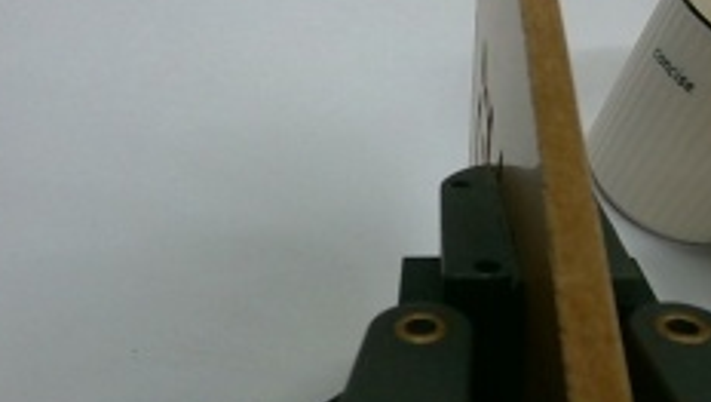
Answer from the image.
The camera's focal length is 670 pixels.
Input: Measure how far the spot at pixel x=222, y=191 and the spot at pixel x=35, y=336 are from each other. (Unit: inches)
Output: 3.0
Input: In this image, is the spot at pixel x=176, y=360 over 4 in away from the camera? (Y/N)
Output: Y
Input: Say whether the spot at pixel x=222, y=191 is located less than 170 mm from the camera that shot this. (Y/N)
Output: N
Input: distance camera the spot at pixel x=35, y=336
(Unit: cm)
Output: 21.2
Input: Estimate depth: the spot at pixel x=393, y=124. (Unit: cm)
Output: 30.0
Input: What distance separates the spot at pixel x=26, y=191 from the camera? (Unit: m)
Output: 0.244
